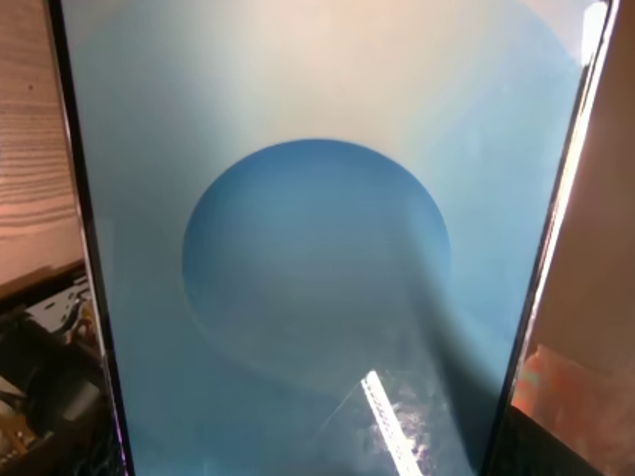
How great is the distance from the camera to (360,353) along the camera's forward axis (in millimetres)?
80

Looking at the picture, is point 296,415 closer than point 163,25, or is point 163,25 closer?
point 163,25

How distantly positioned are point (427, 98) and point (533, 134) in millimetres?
16

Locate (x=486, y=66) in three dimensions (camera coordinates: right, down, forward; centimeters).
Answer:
(2.2, -2.2, 6.4)

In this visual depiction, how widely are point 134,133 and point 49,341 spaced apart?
1.651ft

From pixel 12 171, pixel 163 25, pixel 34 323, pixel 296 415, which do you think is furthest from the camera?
pixel 34 323

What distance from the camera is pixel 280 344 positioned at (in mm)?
79

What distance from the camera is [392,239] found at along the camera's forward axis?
0.239 feet

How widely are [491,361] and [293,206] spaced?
1.65 inches

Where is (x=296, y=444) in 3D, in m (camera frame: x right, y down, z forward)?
(-0.004, 0.037, 0.086)

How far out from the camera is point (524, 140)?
6.8 cm

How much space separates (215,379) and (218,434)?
0.44 inches

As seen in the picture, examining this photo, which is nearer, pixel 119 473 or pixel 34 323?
pixel 119 473

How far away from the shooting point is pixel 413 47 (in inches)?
2.49

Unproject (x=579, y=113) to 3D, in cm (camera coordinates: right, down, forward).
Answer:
(3.5, -1.7, 6.7)

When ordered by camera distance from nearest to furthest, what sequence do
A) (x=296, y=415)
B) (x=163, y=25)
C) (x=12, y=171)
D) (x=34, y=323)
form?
1. (x=163, y=25)
2. (x=296, y=415)
3. (x=12, y=171)
4. (x=34, y=323)

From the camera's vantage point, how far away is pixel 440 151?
0.068 meters

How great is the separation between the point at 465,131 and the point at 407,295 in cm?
2.6

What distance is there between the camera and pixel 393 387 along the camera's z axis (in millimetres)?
82

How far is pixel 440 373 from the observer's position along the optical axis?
81mm

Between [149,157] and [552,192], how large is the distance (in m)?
0.057

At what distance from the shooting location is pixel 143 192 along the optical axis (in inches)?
2.75

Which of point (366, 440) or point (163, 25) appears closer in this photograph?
point (163, 25)
